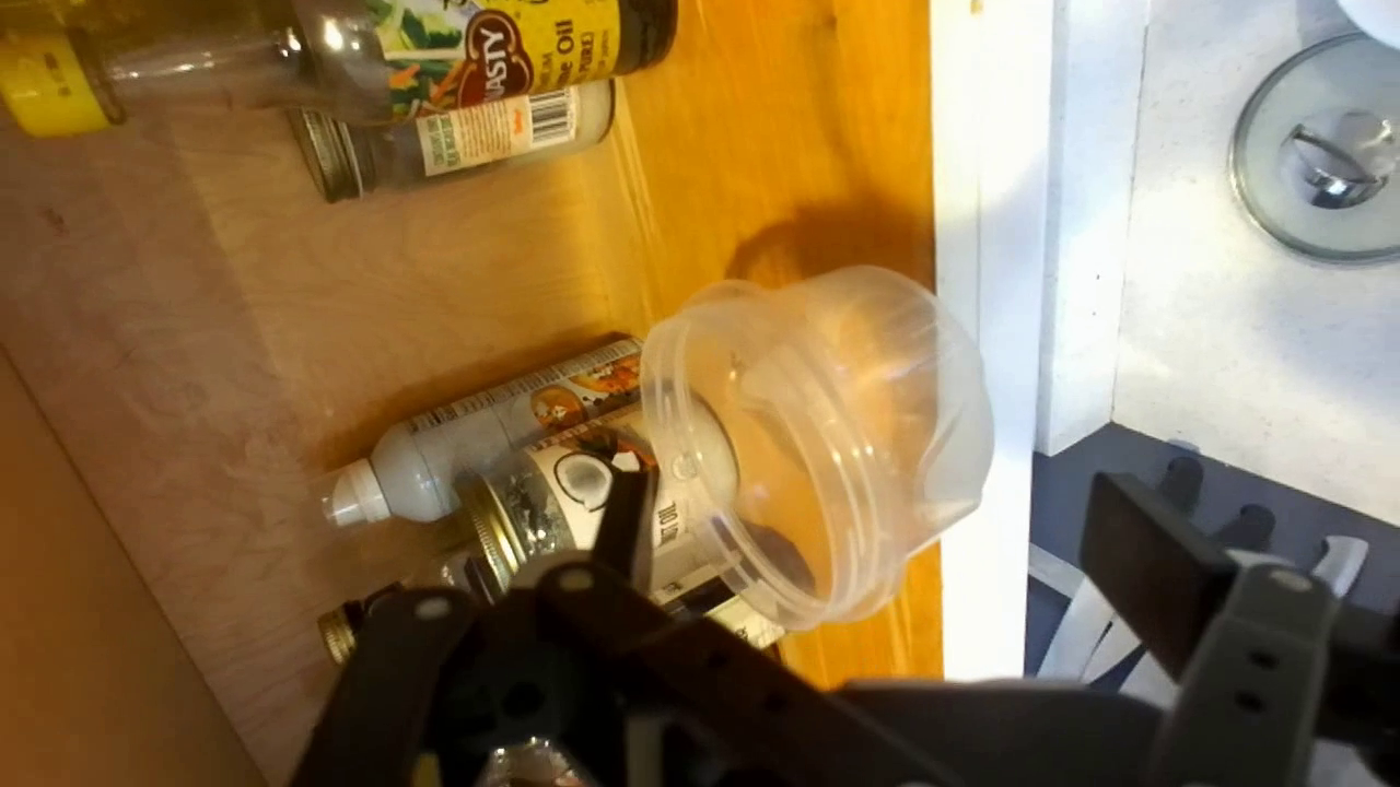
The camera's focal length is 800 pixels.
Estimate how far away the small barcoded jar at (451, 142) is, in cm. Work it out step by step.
True size ≈ 14.0 cm
Endpoints: (305, 156), (608, 128)
Size in pixels = √((608 − 305)² + (156 − 128)²) = 304 px
Distance = focal length × true size / size in pixels = 800 × 14.0 / 304 = 36.8 cm
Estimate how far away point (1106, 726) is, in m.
0.09
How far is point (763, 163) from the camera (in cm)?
30.9
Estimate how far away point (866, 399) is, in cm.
22.4
